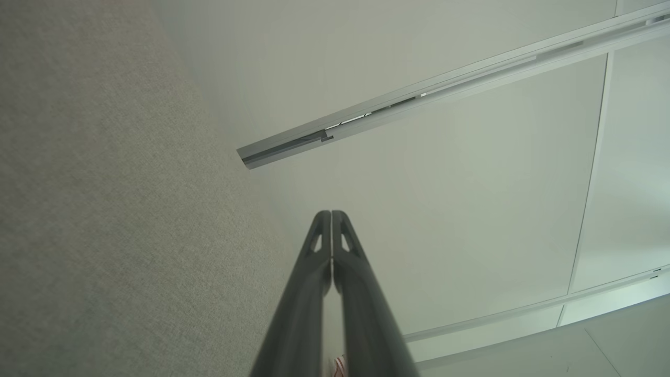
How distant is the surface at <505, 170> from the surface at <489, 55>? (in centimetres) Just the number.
34.2

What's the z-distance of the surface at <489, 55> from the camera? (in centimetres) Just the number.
61.1

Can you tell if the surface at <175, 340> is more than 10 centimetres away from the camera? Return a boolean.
true

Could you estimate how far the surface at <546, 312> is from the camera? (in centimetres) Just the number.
111.7

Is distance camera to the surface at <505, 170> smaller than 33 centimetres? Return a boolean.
false

